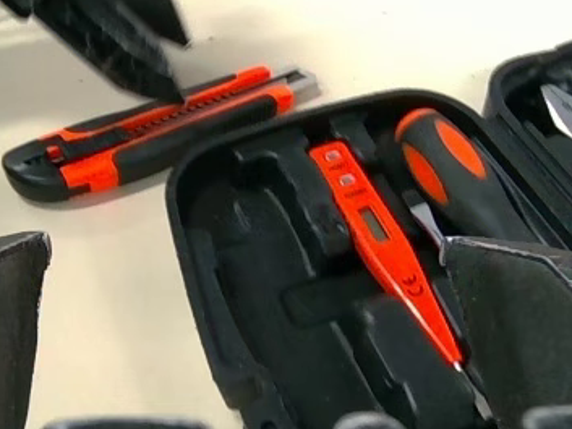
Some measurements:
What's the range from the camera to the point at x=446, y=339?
21.0 cm

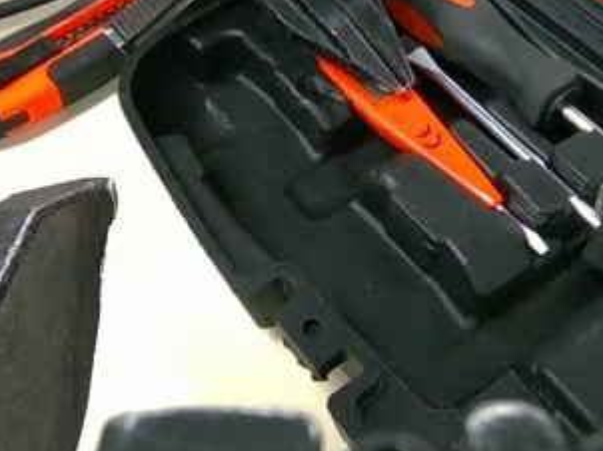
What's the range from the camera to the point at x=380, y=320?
20.7 cm

